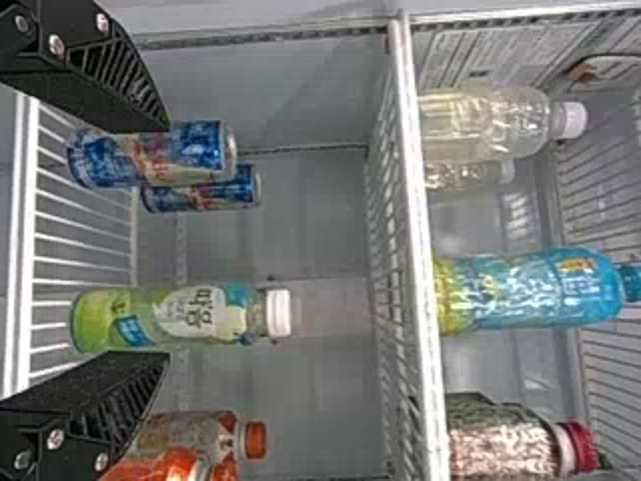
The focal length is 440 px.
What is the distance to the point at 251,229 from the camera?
663 mm

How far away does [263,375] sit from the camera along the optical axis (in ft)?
2.08

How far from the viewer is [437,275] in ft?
1.14

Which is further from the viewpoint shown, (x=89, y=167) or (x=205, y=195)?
(x=205, y=195)

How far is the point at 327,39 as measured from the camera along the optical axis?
37.0 centimetres

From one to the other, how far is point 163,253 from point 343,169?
297 millimetres

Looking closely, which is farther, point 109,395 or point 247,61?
point 247,61

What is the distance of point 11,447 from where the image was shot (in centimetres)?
10.2

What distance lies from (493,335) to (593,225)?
0.666 ft

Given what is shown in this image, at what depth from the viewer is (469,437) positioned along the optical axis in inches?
13.38

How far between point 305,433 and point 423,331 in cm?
41.1

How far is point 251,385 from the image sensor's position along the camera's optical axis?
24.95 inches

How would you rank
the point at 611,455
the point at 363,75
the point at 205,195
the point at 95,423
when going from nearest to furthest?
the point at 95,423, the point at 363,75, the point at 205,195, the point at 611,455

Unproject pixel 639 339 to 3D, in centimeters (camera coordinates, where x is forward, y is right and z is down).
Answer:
(53.9, 40.1, 12.5)

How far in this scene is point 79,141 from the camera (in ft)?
1.20

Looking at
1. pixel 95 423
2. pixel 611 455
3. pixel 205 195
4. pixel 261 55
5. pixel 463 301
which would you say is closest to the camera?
pixel 95 423

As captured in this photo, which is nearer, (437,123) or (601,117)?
(437,123)

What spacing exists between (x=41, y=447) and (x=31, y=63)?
0.332ft

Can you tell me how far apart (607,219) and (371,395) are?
1.282 feet

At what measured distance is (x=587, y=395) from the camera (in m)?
0.60

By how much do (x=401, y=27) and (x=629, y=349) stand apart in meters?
0.48

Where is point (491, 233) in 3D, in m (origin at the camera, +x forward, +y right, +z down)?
(0.656, 0.259, -0.011)

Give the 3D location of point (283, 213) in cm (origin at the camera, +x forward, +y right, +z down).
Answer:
(66.3, -5.6, -4.1)
